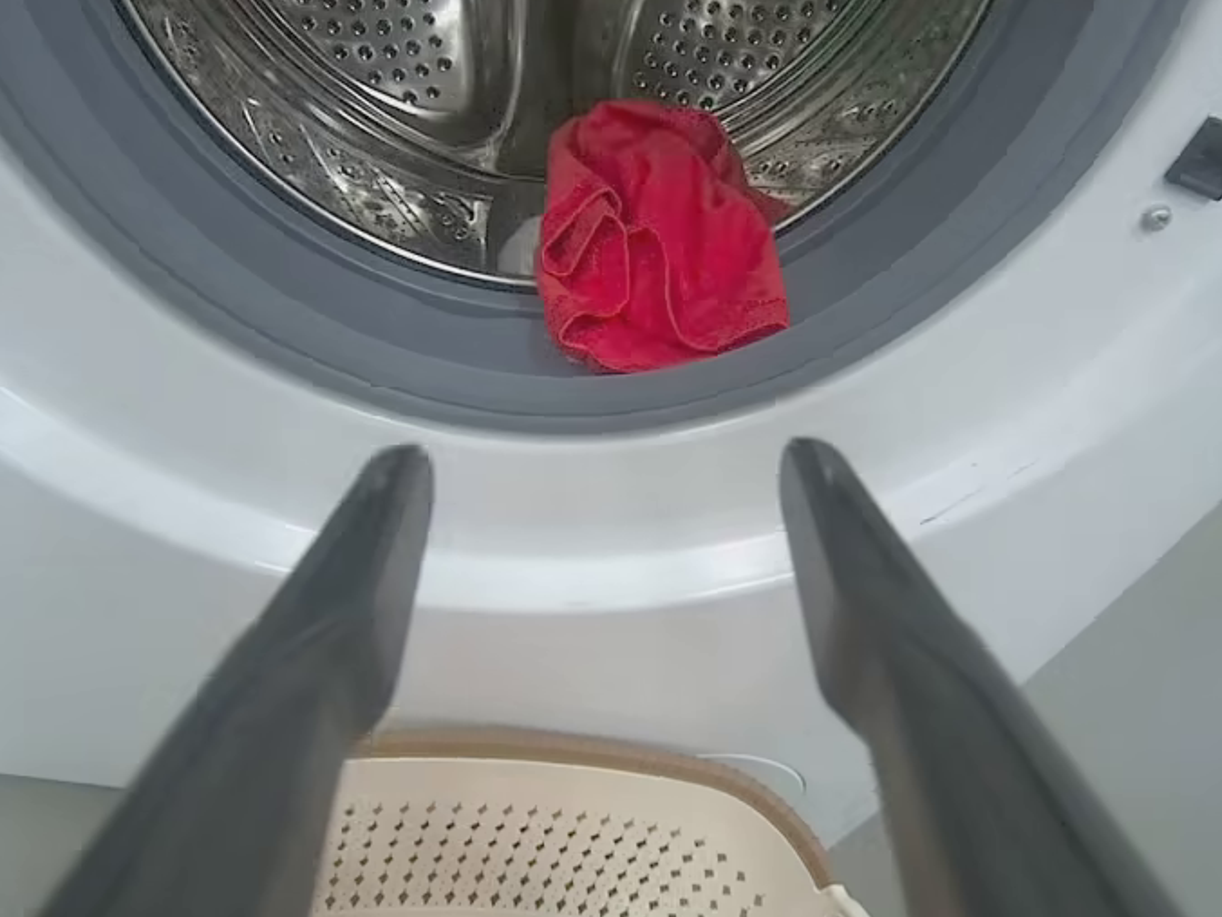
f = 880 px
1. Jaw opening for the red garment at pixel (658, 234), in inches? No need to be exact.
about 4 in
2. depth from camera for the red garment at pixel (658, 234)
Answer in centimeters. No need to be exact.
about 34 cm
